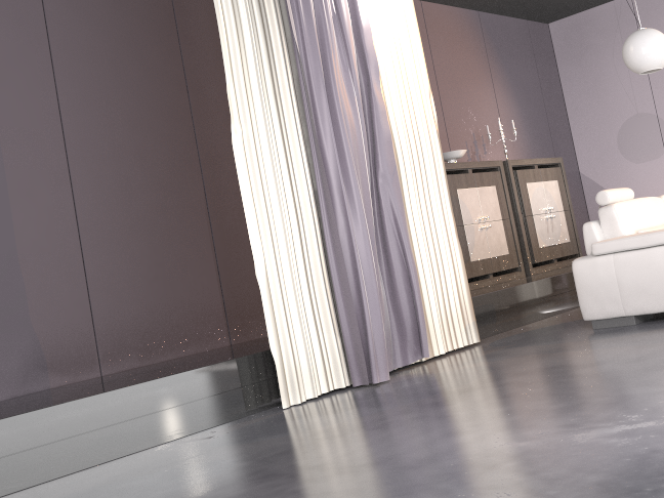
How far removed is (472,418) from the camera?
348 centimetres

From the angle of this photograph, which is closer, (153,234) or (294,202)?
(294,202)

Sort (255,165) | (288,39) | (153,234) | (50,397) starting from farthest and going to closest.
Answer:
1. (153,234)
2. (288,39)
3. (255,165)
4. (50,397)

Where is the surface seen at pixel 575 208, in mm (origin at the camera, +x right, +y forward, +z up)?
(2676, 9933, 446)

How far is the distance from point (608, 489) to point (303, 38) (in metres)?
3.45

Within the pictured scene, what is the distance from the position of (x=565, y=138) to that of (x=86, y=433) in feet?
24.0

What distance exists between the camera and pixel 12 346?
194 inches

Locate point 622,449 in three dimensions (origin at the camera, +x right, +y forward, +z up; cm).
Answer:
(82, 258, -56)

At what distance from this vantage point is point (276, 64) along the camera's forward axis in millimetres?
5098

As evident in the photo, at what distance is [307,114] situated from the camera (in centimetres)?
502

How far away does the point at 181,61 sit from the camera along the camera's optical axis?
6.09 meters

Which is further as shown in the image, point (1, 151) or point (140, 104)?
point (140, 104)

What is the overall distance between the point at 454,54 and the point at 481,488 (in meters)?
6.70

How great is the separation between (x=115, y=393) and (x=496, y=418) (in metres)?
1.77

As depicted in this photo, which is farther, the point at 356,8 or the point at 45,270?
the point at 356,8

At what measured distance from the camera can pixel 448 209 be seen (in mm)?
6108

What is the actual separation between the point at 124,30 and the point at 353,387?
2.70 meters

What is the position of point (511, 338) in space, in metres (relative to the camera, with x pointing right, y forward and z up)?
(1.20, 6.08, -0.59)

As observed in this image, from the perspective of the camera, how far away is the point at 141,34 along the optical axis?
5876 millimetres

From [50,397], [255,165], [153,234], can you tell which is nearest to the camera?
[50,397]

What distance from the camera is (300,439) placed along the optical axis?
148 inches

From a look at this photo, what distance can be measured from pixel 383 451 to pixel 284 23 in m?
2.87

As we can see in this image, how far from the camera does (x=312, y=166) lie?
17.0 ft
